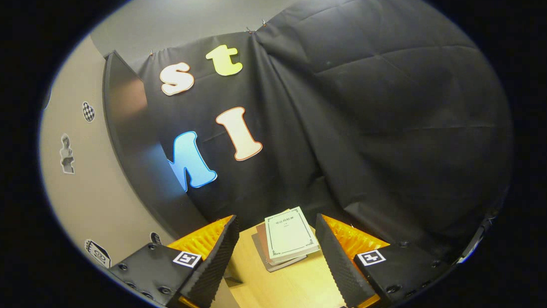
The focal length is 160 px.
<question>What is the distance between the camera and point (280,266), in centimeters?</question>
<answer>43 centimeters</answer>
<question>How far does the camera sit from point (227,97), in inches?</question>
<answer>31 inches</answer>
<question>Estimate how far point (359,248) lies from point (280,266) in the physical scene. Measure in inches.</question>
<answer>21 inches</answer>
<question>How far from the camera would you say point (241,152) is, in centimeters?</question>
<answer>82 centimeters</answer>
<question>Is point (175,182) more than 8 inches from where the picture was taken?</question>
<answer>Yes</answer>
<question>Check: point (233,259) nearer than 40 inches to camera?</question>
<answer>Yes</answer>
